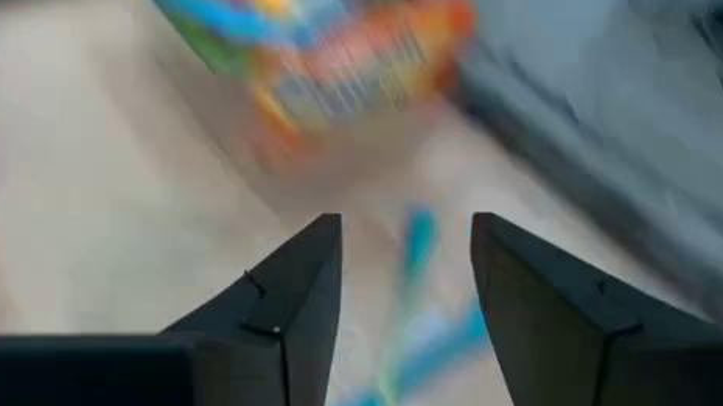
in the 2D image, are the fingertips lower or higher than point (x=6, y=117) In the 2D image, the fingertips appear lower than point (x=6, y=117).
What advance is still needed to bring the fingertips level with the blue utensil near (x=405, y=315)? That'd be 0.112m.
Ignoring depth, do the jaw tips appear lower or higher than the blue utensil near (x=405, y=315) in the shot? The jaw tips are higher in the shot.
